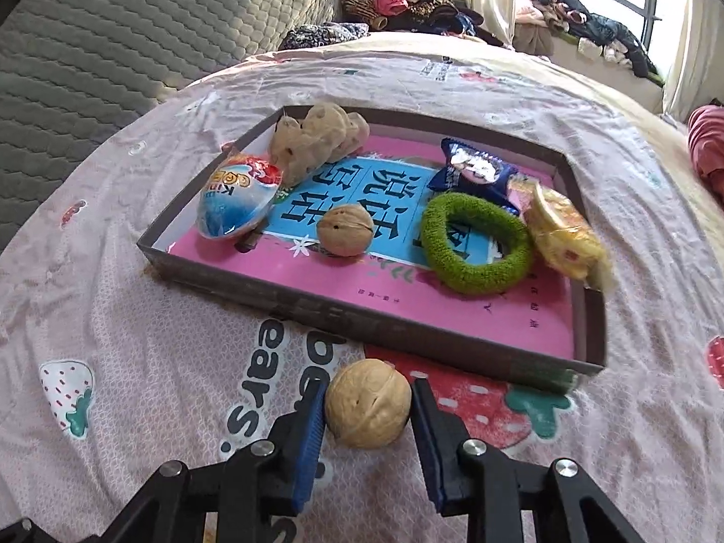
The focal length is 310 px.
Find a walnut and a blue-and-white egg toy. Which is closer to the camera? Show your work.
Walnut: at (368, 414), depth ≈ 10.1 cm
Blue-and-white egg toy: at (239, 197), depth ≈ 17.5 cm
Compare the depths: 10.1 < 17.5
Closer: walnut
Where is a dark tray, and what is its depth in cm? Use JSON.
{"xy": [323, 309], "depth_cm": 15.2}
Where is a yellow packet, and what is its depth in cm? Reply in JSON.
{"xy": [565, 232], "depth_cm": 14.3}
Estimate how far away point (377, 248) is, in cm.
19.9
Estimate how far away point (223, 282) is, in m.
0.166
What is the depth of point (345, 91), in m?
0.362
